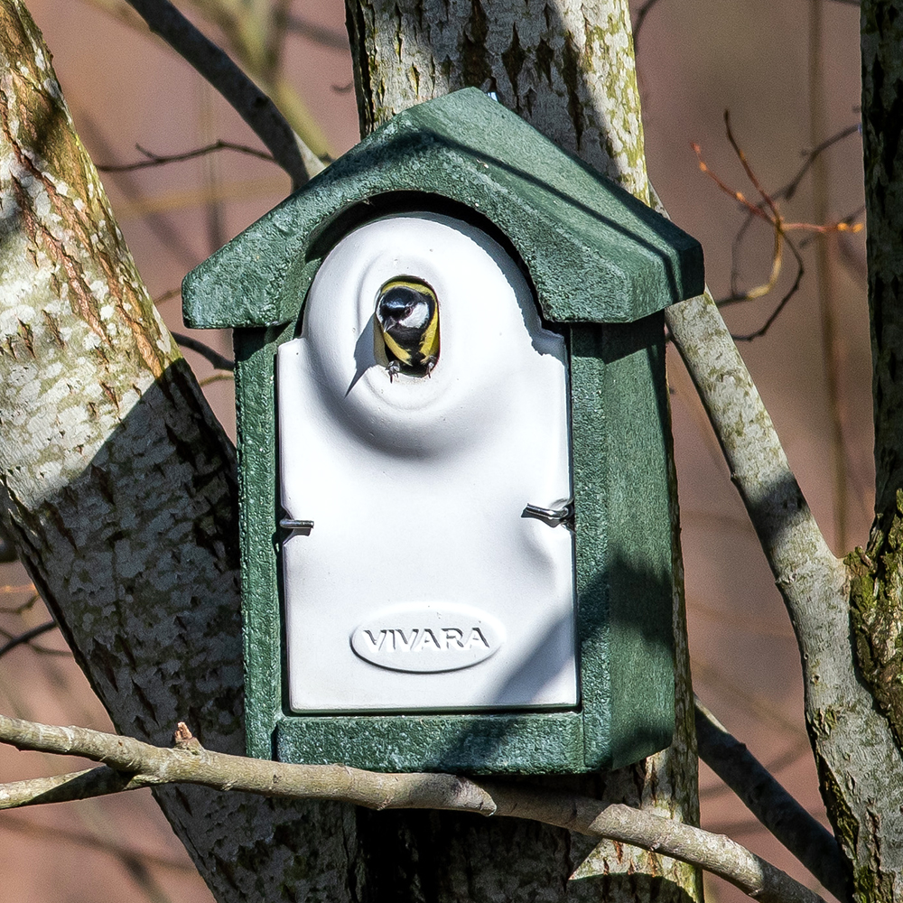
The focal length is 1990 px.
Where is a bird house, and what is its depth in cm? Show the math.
Position in the image: (454, 451)
Opposite edges: (443, 99), (465, 766)
Apparent size = sqrt((465 - 443)^2 + (766 - 99)^2) = 667 px
Physical size ≈ 28.8 cm
Distance from the camera = focal length * physical size / apparent size = 1990 * 28.8 / 667 = 85.9 cm
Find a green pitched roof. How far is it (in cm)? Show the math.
Position in the image: (475, 175)
Opposite edges: (186, 276), (695, 240)
Apparent size = sqrt((695 - 186)^2 + (276 - 240)^2) = 510 px
Physical size ≈ 22.1 cm
Distance from the camera = focal length * physical size / apparent size = 1990 * 22.1 / 510 = 86.2 cm
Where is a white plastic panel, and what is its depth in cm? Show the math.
Position in the image: (424, 488)
Opposite edges: (417, 214), (435, 709)
Apparent size = sqrt((435 - 417)^2 + (709 - 214)^2) = 495 px
Physical size ≈ 21.4 cm
Distance from the camera = focal length * physical size / apparent size = 1990 * 21.4 / 495 = 86.0 cm
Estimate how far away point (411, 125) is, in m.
0.856
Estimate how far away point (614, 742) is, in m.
0.856
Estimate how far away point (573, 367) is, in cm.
84.9
